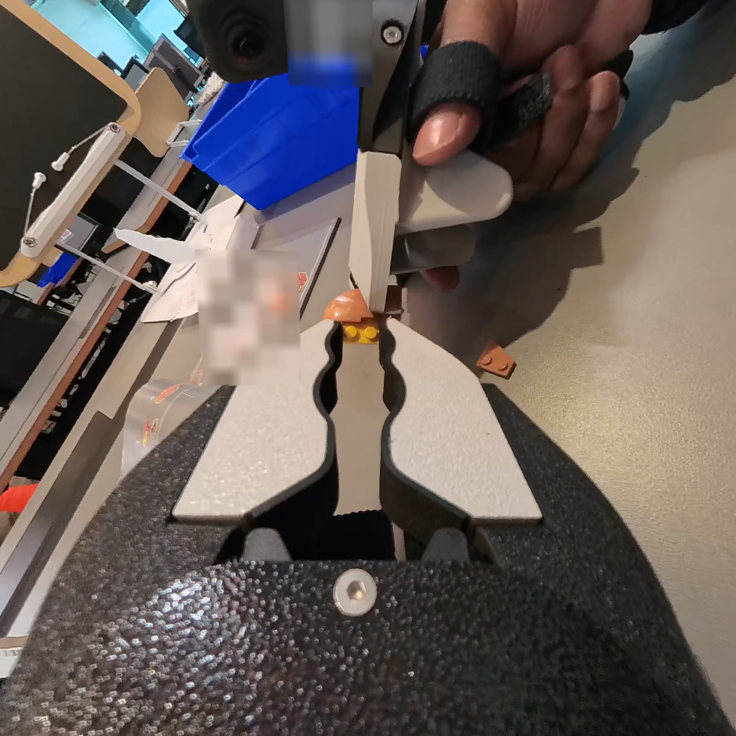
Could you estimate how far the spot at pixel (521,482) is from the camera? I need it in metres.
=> 0.071 m
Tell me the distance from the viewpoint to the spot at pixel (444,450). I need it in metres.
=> 0.077 m
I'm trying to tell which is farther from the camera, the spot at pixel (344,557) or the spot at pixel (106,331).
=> The spot at pixel (106,331)
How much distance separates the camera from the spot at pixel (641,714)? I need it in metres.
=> 0.042 m
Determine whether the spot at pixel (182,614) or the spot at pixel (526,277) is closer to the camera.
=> The spot at pixel (182,614)
